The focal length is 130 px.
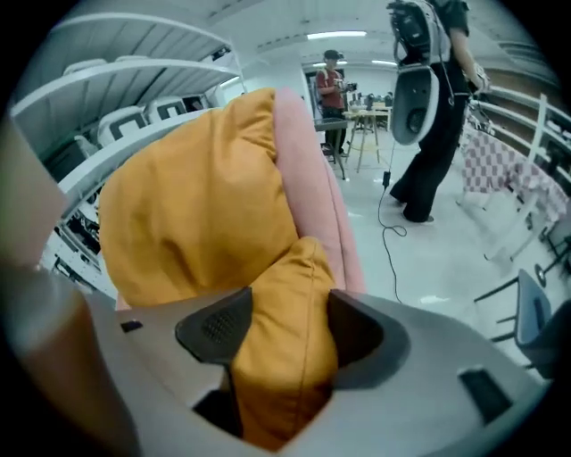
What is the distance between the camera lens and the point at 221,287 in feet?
0.55

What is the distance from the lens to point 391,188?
129.6cm

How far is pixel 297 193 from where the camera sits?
0.583ft

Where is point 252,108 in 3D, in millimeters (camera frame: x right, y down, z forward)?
(-54, -168, 153)

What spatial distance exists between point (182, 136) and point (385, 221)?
4.512 ft

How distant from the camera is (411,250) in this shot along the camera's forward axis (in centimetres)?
85.0

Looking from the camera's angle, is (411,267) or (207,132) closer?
(207,132)

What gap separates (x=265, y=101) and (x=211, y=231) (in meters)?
0.20

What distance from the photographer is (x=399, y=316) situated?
43 mm

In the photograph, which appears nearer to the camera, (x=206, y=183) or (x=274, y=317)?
(x=274, y=317)

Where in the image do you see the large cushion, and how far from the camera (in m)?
(196, 205), 0.134 m

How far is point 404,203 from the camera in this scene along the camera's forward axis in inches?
43.58

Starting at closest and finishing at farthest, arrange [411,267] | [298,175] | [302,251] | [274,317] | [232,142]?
[274,317] < [302,251] < [232,142] < [298,175] < [411,267]

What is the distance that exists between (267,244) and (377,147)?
2.16 m

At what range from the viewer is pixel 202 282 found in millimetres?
163

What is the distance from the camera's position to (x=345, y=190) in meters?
1.42

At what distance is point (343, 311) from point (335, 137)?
5.887ft

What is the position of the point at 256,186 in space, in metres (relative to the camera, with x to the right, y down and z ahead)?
(-0.036, -0.044, 0.142)
